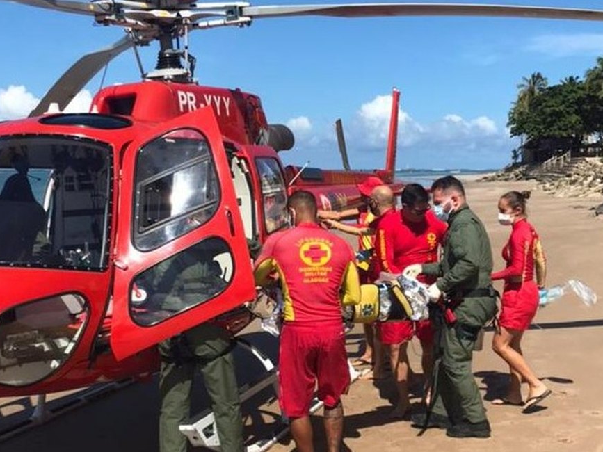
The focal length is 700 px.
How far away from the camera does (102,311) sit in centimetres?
393

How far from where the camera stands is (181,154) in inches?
172

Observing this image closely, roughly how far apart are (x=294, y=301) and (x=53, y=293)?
4.46 ft

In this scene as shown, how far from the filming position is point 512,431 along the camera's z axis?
5136 mm

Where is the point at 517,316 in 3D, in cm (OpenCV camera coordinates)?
(169, 71, 542)

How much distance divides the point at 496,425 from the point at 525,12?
12.1ft

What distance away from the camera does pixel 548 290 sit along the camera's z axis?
593cm

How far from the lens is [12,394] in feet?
12.6

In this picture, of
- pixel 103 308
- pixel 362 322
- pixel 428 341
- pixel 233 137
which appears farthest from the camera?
pixel 233 137

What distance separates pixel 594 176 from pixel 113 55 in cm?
3954

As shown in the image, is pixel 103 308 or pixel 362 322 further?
pixel 362 322

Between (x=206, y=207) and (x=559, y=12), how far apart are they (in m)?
4.15

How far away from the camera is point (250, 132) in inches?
284

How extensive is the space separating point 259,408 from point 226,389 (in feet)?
6.36

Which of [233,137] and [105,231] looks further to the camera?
[233,137]

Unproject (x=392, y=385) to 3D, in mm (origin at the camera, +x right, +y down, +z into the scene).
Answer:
(855, 1497, 6550)

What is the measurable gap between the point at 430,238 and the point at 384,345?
3.69 feet

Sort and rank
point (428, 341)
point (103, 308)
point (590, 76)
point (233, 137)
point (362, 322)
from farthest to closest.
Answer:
point (590, 76), point (233, 137), point (428, 341), point (362, 322), point (103, 308)

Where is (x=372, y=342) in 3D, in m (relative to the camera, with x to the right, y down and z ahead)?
(0.74, 1.21, 7.28)

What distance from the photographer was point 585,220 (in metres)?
22.0

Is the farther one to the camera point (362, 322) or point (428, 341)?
point (428, 341)

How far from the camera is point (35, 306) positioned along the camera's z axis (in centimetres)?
377

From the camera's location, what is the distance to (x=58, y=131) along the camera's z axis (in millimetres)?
4324
